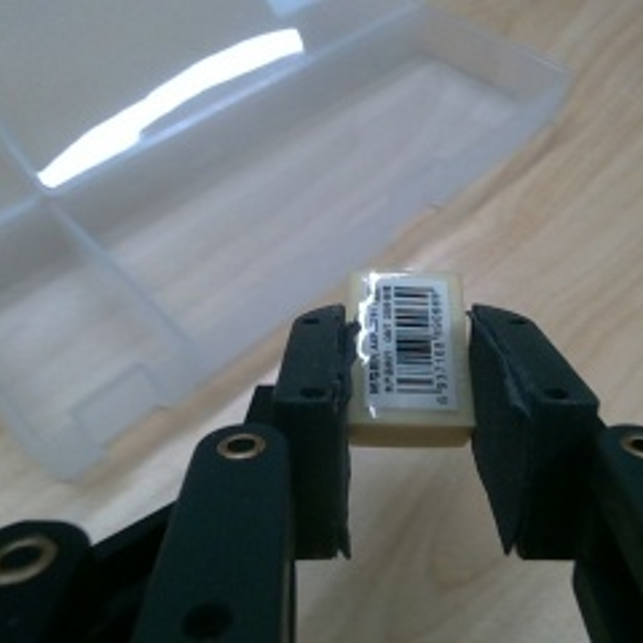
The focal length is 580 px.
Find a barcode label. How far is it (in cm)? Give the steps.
Pixel: (408, 333)
Endpoints: (360, 341), (451, 341)
Size in pixels = 451 − 360 = 91 px
Real size ≈ 1.6 cm
Distance from the camera = focal length × real size ÷ size in pixels = 580 × 1.6 ÷ 91 = 10.2 cm
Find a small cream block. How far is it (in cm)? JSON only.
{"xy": [411, 397], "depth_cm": 9.7}
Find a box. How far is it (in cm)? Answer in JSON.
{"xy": [124, 167], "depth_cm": 18.6}
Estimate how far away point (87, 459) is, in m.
0.143
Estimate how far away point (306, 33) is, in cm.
22.2
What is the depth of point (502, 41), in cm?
25.4
